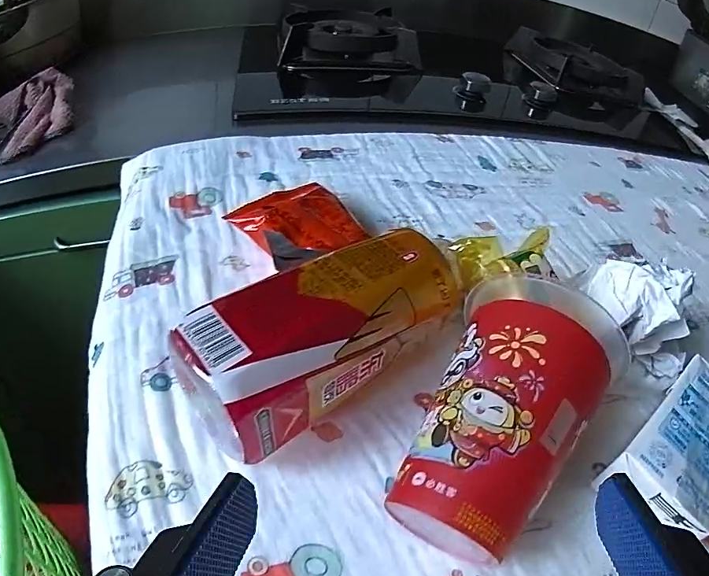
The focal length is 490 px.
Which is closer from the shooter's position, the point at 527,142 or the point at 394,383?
the point at 394,383

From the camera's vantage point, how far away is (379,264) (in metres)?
0.236

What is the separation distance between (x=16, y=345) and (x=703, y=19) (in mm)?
1378

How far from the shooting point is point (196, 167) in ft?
1.330

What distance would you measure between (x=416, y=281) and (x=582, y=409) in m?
0.100

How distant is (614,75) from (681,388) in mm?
718

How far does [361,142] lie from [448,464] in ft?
1.200

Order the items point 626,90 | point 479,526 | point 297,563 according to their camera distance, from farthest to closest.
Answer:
point 626,90, point 297,563, point 479,526

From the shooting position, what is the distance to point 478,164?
455 millimetres

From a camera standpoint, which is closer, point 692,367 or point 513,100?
point 692,367

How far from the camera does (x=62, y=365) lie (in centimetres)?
63.8

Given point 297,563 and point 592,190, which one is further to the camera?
point 592,190

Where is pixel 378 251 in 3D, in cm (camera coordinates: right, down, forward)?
(1.2, -1.8, 24.4)

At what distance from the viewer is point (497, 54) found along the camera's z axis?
832 mm

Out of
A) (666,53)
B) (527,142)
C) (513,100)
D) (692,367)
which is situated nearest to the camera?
(692,367)

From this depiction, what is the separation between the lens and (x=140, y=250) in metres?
0.328

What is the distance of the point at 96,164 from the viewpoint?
0.454m

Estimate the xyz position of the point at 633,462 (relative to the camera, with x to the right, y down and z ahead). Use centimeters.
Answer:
(13.1, 8.0, 19.0)

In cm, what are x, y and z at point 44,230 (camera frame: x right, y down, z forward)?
(-37.0, -7.8, 48.9)

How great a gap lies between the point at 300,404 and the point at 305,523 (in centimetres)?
5.7

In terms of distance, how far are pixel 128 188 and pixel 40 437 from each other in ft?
1.859

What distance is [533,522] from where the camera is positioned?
20.8 cm

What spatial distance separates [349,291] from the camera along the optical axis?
0.221 metres
